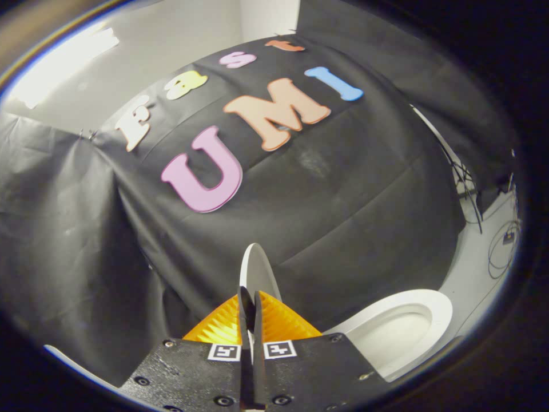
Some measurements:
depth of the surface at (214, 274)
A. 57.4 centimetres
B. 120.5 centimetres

A

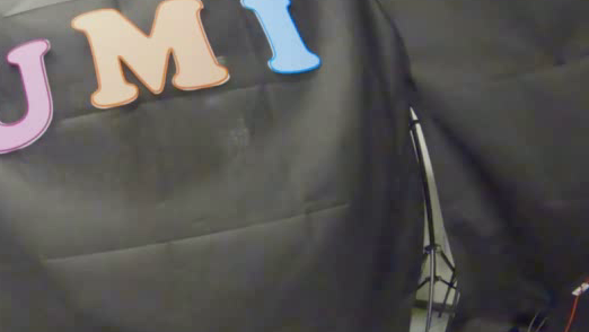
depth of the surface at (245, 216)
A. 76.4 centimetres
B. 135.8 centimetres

A

